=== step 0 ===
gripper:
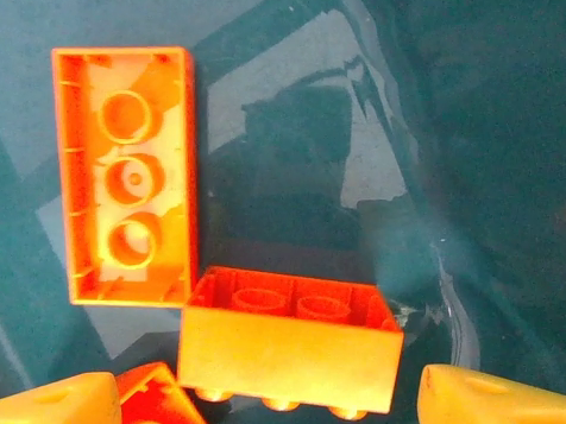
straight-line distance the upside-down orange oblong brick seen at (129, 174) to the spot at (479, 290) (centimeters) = 9.6
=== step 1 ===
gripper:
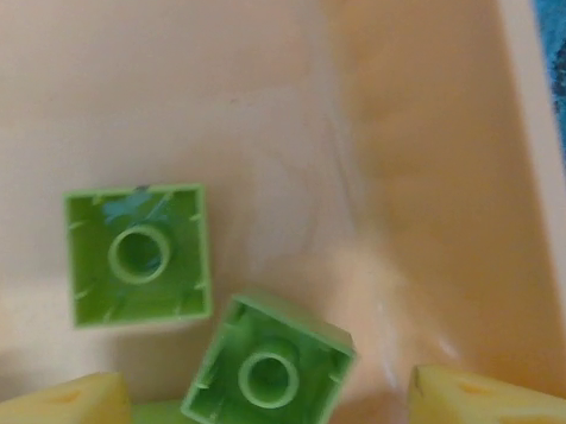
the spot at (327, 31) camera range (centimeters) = 12.1
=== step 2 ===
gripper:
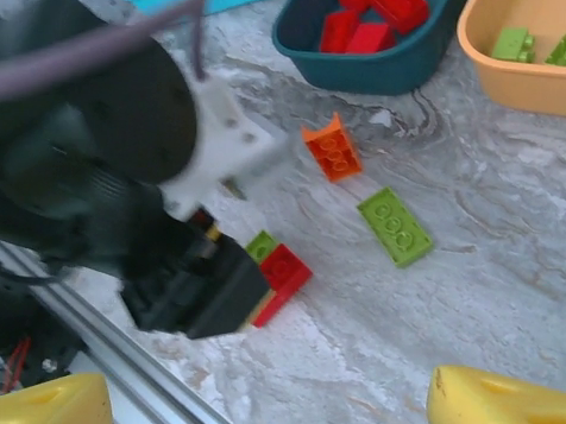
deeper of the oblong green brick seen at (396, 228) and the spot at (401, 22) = spot at (401, 22)
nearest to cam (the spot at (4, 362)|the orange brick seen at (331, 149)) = orange brick seen at (331, 149)
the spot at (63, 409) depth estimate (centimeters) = 7.3
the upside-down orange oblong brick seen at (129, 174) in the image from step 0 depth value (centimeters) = 11.7
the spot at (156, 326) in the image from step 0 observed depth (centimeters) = 13.2
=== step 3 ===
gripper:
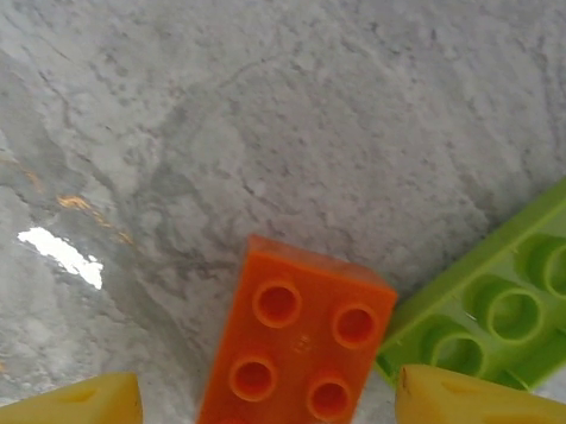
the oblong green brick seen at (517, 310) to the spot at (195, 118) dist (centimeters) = 8.6
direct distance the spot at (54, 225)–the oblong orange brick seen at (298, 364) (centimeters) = 6.4
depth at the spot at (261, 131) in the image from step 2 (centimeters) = 25.5
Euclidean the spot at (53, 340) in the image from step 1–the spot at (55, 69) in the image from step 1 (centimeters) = 7.3
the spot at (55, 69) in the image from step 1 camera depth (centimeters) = 12.0
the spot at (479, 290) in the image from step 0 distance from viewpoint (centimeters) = 12.2
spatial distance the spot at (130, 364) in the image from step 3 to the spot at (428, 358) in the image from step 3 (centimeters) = 7.1
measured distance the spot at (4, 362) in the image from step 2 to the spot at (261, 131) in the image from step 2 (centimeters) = 41.8
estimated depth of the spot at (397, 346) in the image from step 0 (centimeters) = 10.2
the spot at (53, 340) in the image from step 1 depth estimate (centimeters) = 12.4
